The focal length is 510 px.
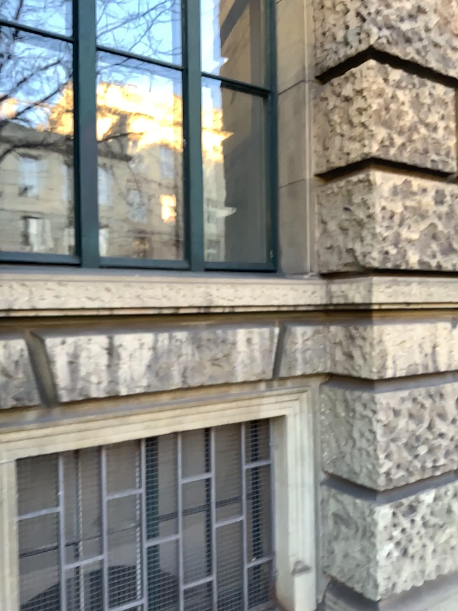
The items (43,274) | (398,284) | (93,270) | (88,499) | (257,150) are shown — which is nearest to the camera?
(43,274)

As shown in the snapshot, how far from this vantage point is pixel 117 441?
6.98 ft

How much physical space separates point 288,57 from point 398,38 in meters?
0.58

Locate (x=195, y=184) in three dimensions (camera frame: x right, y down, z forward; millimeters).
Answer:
(-160, -568, 2531)

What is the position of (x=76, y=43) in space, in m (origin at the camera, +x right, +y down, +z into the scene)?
(-0.67, -1.14, 2.28)

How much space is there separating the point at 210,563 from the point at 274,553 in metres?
0.40

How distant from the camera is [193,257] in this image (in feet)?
8.39

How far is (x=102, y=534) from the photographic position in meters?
2.19

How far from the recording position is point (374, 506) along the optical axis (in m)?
2.36

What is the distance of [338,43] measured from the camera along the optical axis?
8.35 feet

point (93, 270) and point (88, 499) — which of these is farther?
point (88, 499)

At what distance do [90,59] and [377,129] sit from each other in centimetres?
135

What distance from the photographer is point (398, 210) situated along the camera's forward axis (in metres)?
2.46

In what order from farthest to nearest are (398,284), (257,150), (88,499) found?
(257,150) > (398,284) > (88,499)

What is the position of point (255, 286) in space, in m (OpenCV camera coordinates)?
(0.12, -0.06, 2.30)

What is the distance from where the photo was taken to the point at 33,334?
1.86 meters

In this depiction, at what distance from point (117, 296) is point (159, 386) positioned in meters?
0.42

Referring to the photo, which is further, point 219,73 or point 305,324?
point 219,73

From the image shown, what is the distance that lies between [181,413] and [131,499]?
1.42 feet

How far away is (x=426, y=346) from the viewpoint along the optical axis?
249 cm

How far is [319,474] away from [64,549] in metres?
1.23

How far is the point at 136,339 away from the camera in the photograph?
2.05 metres
